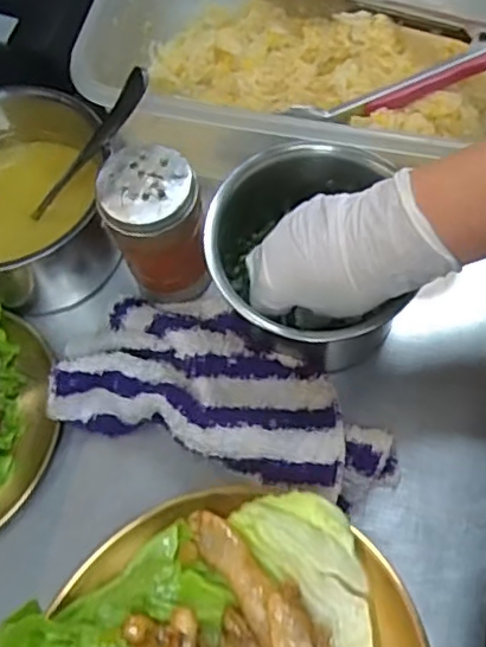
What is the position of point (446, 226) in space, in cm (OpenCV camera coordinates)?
(10.6, -5.0, 35.0)

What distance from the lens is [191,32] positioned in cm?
59.1

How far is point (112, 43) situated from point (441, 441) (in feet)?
1.210

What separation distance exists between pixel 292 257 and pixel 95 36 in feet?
0.771

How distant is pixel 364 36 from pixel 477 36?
0.089m

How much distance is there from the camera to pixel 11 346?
50.3 cm

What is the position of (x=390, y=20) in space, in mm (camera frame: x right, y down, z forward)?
(114, -236, 507)

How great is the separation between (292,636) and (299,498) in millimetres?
52

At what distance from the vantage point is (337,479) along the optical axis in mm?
433

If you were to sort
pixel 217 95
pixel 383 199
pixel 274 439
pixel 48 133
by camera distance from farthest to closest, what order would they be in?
pixel 217 95, pixel 48 133, pixel 274 439, pixel 383 199

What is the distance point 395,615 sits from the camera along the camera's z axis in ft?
0.998

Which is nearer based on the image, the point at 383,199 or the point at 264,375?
the point at 383,199

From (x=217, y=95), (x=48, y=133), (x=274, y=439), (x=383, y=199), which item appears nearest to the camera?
(x=383, y=199)

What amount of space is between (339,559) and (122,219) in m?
0.217

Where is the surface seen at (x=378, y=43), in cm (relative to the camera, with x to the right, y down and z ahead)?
(10.3, -21.5, 50.2)

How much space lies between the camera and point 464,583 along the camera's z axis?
1.423ft

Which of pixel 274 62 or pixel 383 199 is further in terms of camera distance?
pixel 274 62

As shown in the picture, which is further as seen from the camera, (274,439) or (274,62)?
(274,62)

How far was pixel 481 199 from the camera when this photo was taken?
1.110 feet

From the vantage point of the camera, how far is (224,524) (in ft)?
1.039

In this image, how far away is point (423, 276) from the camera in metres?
0.369

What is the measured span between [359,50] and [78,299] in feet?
0.927

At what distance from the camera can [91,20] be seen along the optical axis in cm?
48.8
